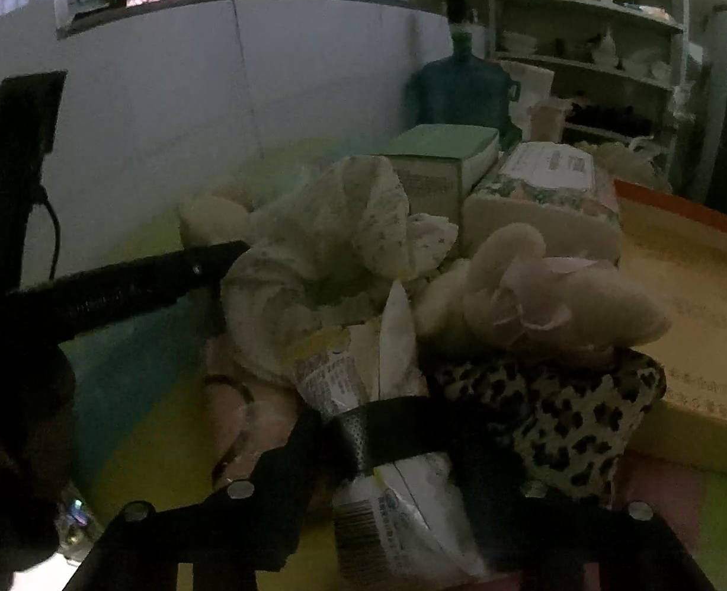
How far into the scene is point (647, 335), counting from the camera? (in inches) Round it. 3 in.
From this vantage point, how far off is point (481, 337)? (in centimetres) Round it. 11 cm.
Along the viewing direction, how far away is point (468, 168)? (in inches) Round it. 7 in.
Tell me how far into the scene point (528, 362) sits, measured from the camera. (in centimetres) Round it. 11 cm.
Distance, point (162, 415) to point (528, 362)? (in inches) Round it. 7 in.
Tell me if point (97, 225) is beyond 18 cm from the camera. Yes.
